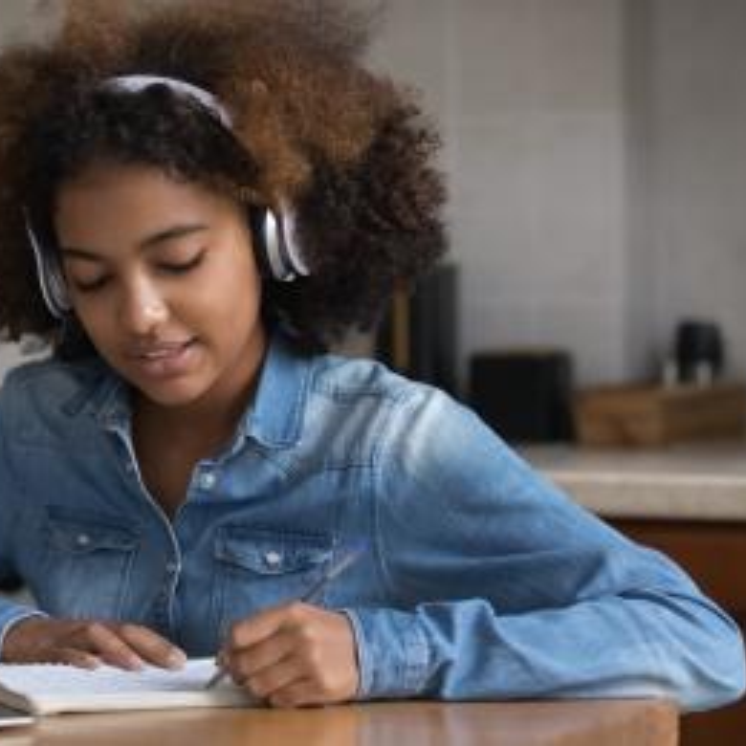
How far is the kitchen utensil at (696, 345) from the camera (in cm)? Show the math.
Opposite edges: (690, 317), (690, 381)
Physical size ≈ 7.8 cm
Size in pixels = 381 - 317 = 64 px
Focal length ≈ 2560 px
Distance = focal length * physical size / size in pixels = 2560 * 7.8 / 64 = 312.0 cm
